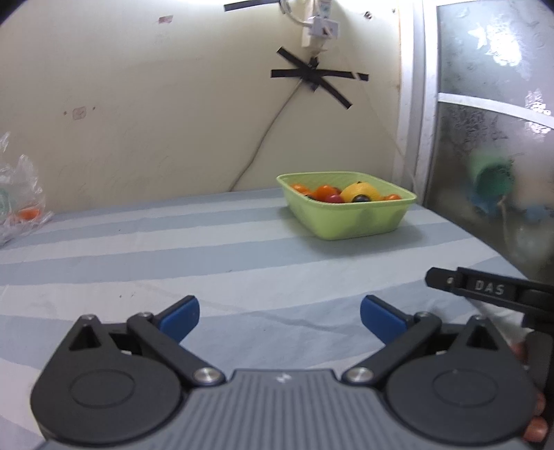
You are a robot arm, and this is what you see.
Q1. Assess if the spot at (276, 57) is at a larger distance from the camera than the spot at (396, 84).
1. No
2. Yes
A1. 1

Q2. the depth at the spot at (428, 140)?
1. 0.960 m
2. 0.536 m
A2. 2

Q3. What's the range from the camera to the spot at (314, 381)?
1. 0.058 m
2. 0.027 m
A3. 1

